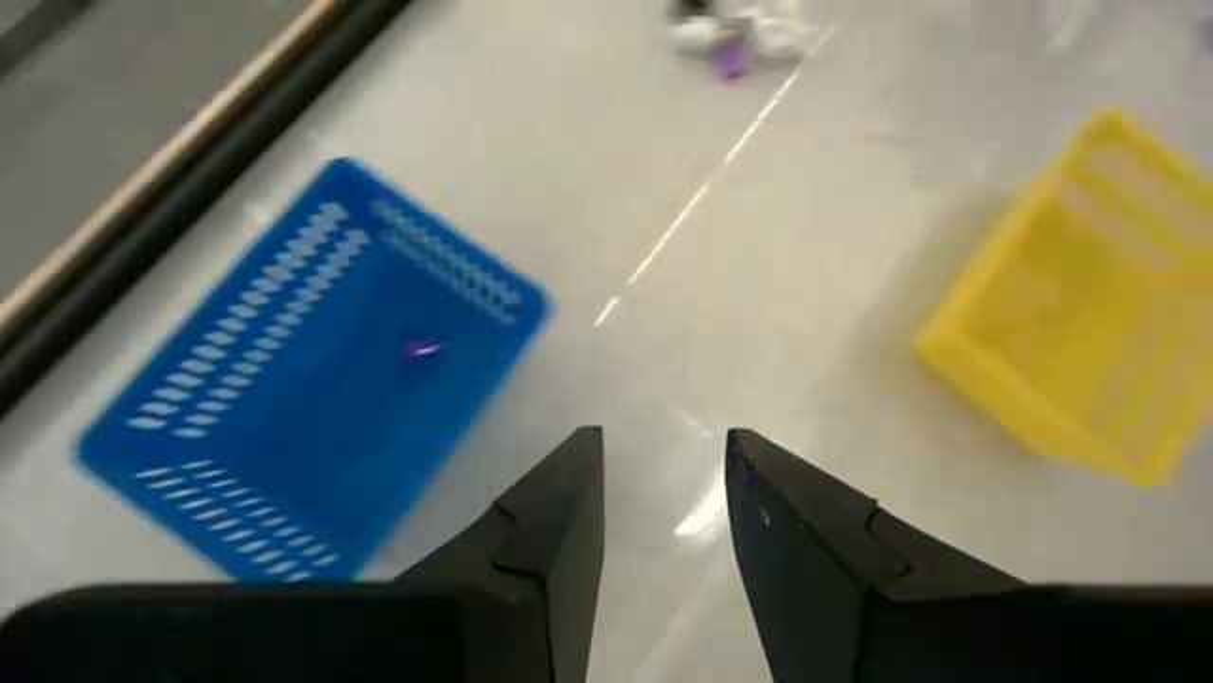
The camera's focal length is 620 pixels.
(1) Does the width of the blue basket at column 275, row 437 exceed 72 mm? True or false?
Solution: true
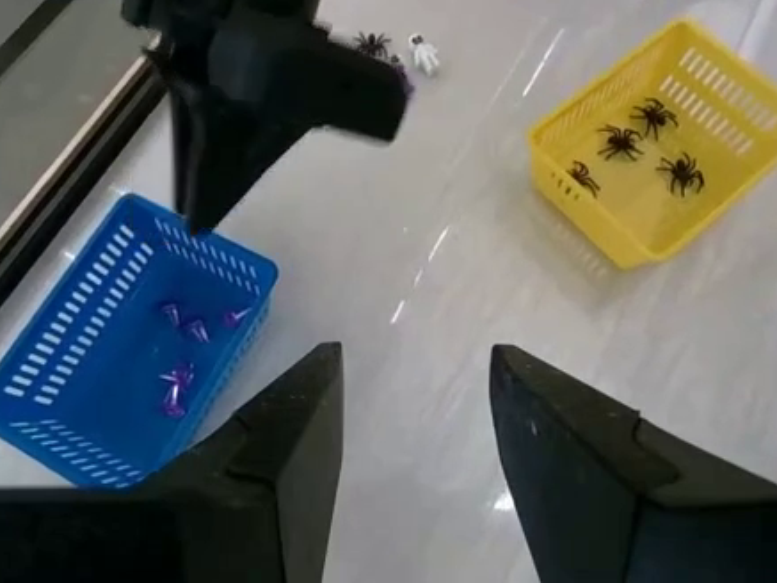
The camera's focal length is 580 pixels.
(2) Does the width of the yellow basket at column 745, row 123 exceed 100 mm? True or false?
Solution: true
